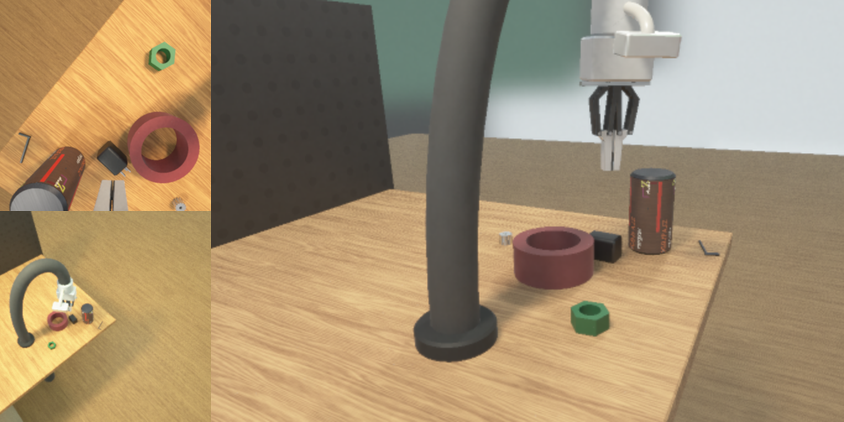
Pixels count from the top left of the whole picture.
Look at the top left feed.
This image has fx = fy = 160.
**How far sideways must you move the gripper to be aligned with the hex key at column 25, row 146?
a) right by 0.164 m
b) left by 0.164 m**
b)

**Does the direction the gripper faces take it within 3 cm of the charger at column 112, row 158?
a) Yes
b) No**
a)

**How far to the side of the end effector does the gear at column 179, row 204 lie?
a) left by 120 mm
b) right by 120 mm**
b)

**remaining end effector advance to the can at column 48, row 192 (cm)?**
1.8 cm

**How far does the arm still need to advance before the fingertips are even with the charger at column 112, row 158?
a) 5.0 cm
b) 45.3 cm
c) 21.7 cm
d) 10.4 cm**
d)

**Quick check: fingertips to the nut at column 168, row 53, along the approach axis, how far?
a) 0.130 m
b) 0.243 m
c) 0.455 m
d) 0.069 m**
a)

